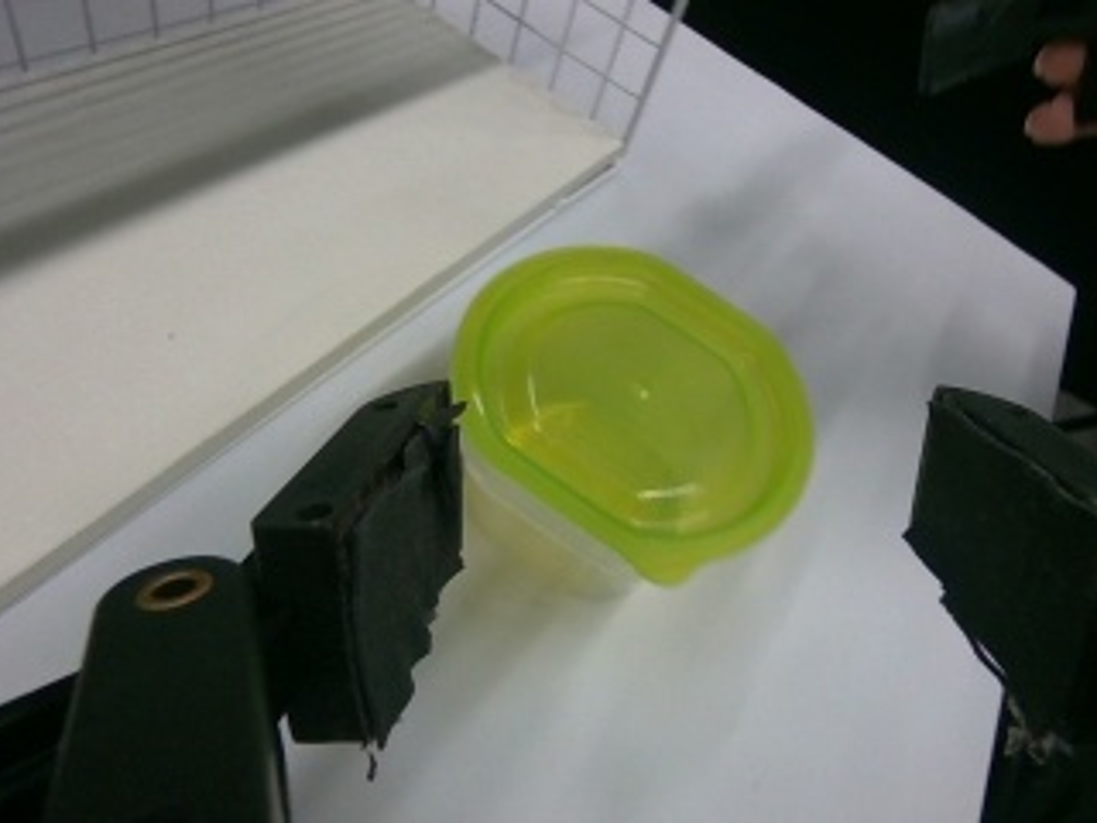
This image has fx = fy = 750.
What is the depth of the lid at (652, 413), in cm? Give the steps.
Actual span: about 10.0 cm
Endpoints: (484, 293), (787, 511)
Span in the image = sqrt((787 - 484)^2 + (511 - 293)^2) = 373 px
Depth = focal length * actual span / span in the image = 750 * 10.0 / 373 = 20.1 cm
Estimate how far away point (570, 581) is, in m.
0.232
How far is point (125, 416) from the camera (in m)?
0.199
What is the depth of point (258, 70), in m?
0.300
